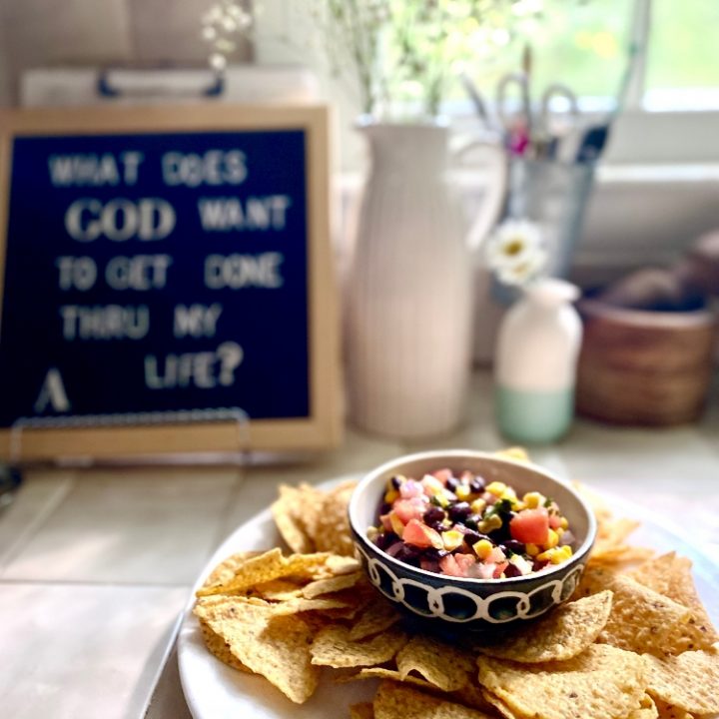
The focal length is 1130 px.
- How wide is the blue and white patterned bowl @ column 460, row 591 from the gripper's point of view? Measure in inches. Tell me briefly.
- Approximately 5.0 inches.
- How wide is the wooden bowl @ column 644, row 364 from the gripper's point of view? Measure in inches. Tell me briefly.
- Approximately 4.3 inches.
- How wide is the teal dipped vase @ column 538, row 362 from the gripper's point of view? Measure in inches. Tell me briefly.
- Approximately 2.4 inches.
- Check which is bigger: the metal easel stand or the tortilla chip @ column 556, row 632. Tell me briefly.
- The metal easel stand, at its longest.
